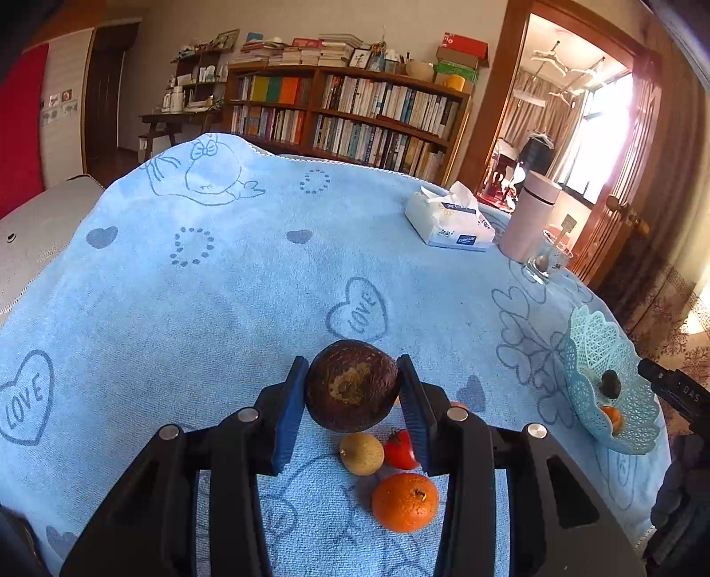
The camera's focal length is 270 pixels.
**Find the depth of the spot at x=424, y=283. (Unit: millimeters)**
Roughly 303 millimeters from the viewpoint.

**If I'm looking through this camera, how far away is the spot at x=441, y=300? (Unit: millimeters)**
Looks like 290 millimeters.

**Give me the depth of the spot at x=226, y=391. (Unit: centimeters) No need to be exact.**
16 centimeters, roughly.

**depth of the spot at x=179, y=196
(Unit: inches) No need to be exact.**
11 inches from the camera.

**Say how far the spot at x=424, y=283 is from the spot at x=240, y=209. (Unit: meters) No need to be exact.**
That's roughly 0.25 meters.

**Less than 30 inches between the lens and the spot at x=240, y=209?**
Yes

